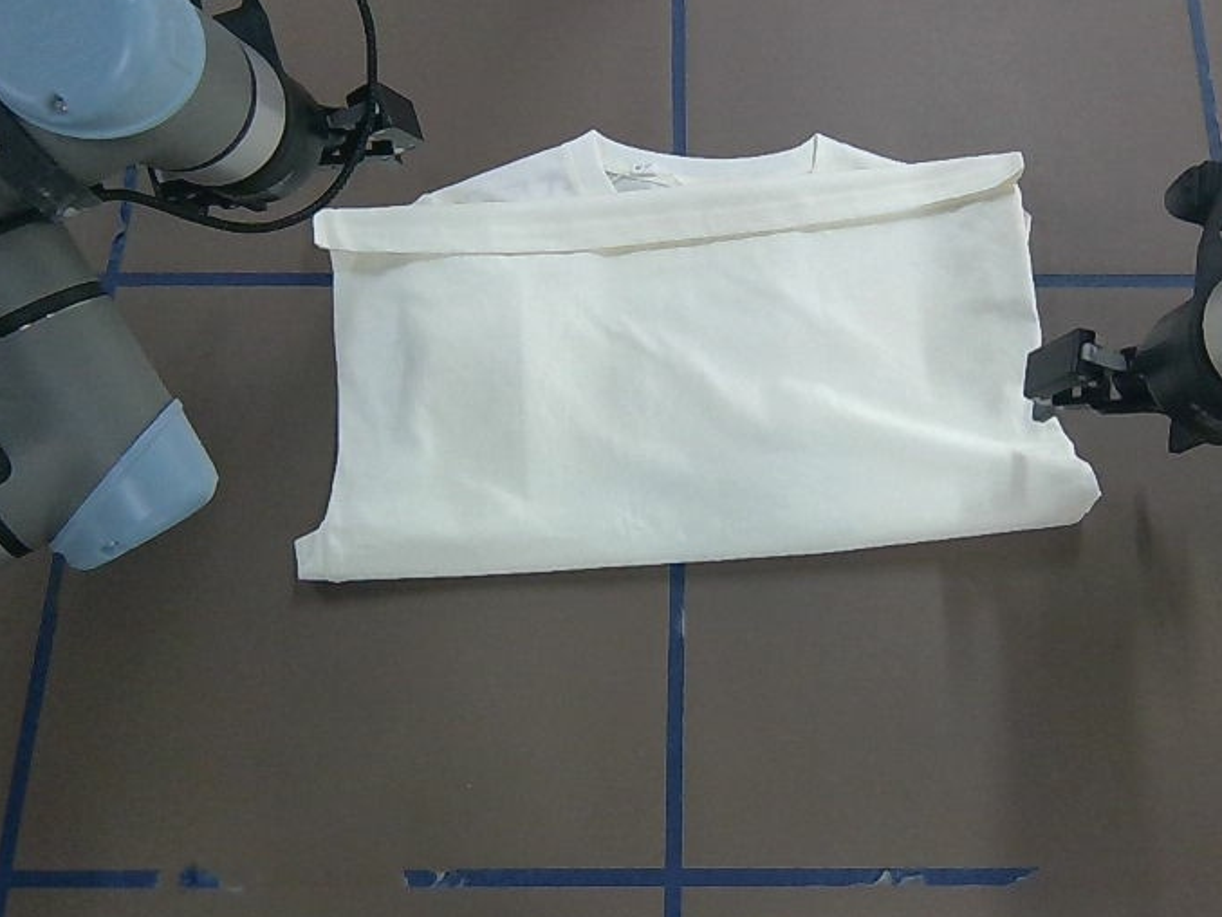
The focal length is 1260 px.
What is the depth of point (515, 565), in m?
0.814
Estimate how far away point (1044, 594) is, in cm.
82.2
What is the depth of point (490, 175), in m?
0.923
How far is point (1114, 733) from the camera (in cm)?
79.0
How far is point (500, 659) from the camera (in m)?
0.802
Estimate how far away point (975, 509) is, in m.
0.812
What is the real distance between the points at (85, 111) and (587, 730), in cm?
46.1
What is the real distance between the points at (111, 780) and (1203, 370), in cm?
67.4
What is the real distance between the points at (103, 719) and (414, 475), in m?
0.242
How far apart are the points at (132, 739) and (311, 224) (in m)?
0.364
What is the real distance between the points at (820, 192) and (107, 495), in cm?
53.2
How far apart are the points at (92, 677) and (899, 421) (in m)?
0.541
